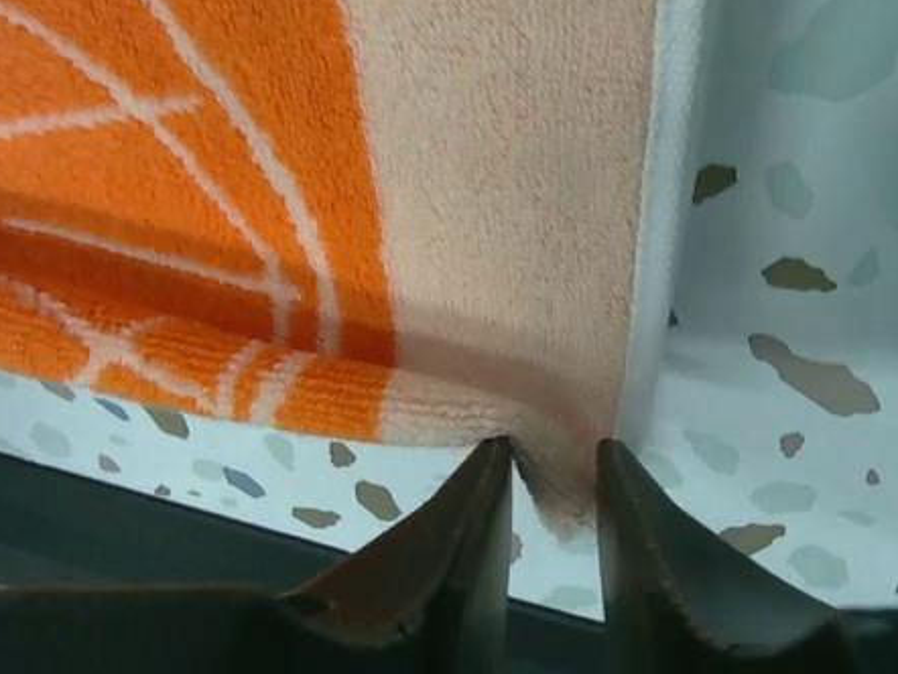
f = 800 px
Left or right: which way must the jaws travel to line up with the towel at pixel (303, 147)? The towel at pixel (303, 147)? left.
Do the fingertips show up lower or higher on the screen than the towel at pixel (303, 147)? In the photo, the fingertips appear lower than the towel at pixel (303, 147).
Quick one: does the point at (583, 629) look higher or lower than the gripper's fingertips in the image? The point at (583, 629) is lower in the image.
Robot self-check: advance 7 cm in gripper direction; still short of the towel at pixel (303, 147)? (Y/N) N
